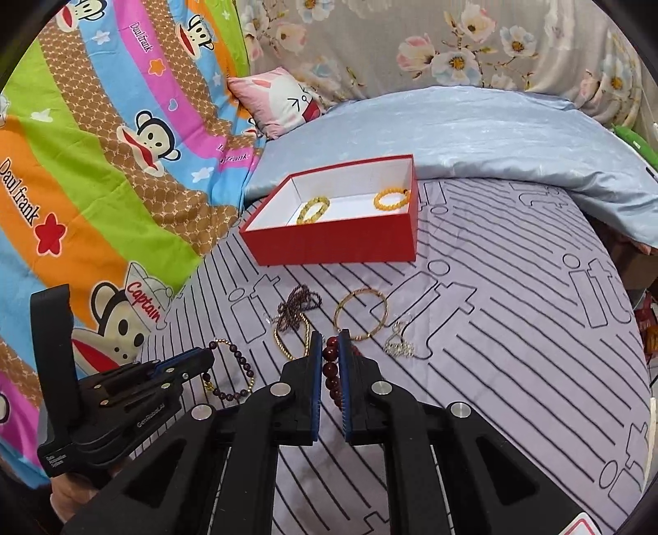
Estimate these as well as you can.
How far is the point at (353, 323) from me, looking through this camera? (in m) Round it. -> 0.26 m
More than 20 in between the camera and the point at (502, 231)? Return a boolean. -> false
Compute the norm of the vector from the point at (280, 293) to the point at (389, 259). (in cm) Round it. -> 14 cm
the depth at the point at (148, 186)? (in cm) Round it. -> 42 cm
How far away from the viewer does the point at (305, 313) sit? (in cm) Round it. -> 28 cm
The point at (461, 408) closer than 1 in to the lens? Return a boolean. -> false
